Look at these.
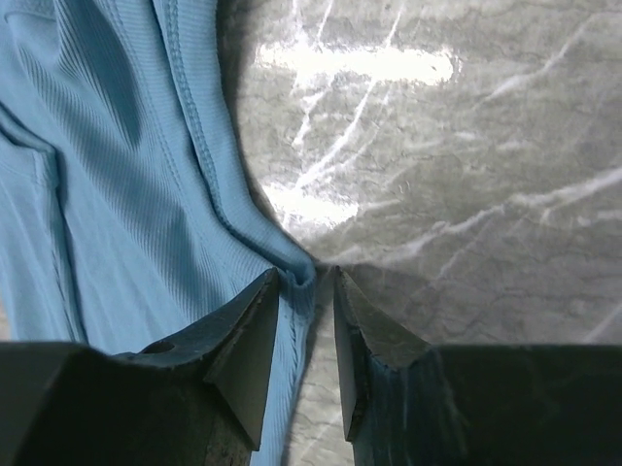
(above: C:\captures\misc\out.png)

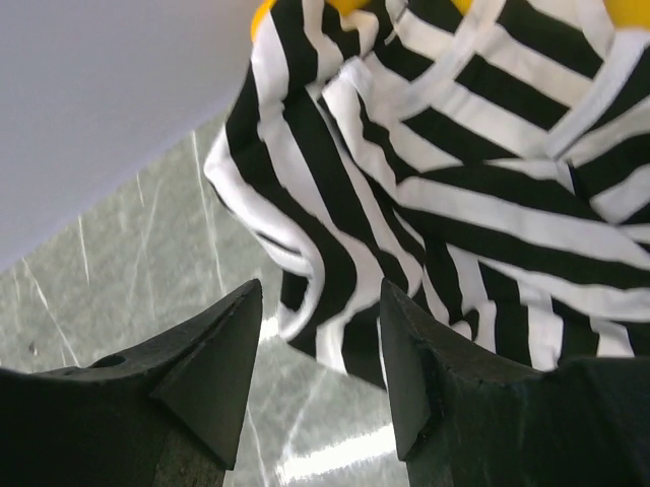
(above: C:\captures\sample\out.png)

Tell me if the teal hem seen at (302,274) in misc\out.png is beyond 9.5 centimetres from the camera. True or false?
True.

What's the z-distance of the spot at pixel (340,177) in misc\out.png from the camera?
13.9 centimetres.

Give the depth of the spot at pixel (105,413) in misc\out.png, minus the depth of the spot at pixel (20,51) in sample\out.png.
-16.4 centimetres.

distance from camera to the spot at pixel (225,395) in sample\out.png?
10.3 centimetres.

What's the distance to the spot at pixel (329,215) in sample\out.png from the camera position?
19.4 centimetres.

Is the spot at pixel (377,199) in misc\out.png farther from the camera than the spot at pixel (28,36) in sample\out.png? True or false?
False.

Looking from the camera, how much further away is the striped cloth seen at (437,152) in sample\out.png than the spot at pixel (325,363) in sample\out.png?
4.1 centimetres.

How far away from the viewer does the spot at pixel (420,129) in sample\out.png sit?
26.0 centimetres.

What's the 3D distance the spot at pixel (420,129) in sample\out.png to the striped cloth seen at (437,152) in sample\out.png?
1.9 centimetres.

